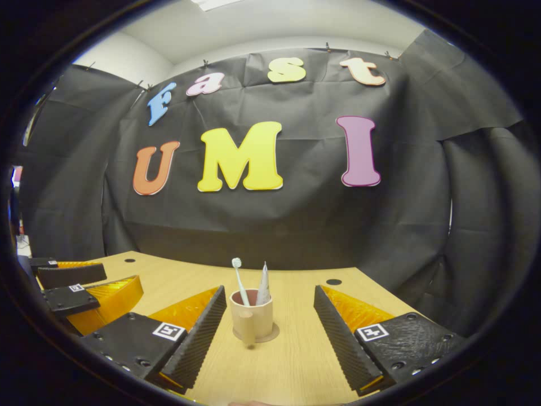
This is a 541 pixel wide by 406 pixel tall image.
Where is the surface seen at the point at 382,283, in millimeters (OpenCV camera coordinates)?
(464, 375, 577)

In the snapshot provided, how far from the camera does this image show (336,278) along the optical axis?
0.561 meters

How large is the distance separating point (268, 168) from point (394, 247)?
0.599 m

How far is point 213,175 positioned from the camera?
2.346 feet

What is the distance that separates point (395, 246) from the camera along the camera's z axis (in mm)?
568

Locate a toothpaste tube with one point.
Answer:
(264,285)

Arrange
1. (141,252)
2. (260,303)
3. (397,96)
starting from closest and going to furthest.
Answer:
(260,303), (397,96), (141,252)

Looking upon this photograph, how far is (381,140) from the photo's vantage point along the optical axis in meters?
0.572

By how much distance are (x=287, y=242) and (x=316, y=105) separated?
652mm

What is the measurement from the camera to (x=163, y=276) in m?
0.507

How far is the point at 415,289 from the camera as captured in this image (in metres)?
0.523

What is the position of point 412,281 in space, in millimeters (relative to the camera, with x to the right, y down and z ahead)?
(603, 371, 527)

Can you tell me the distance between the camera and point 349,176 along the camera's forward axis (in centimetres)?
59.1

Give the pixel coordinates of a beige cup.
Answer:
[252, 318]

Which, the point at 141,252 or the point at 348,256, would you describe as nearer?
the point at 348,256

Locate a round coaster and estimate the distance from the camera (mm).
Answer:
[270,336], 260 mm

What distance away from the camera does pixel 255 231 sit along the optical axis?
2.205 feet

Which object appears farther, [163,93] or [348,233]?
[163,93]

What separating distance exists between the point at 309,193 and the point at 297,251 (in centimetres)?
24.9

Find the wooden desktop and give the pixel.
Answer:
[300,361]

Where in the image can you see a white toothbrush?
[239,279]

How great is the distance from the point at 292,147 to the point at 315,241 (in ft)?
1.333
